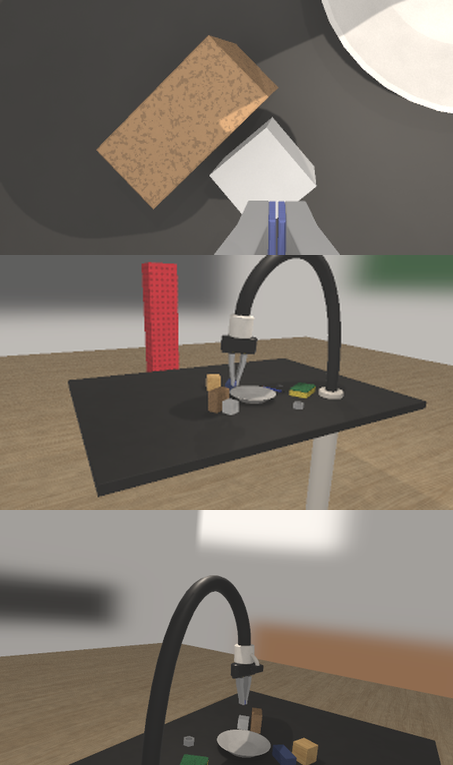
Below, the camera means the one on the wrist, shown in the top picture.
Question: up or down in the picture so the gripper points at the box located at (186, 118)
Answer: Up

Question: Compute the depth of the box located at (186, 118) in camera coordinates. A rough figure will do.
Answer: 6 inches

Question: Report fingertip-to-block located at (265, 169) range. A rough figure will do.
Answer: 2 inches

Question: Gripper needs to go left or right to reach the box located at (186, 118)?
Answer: Left

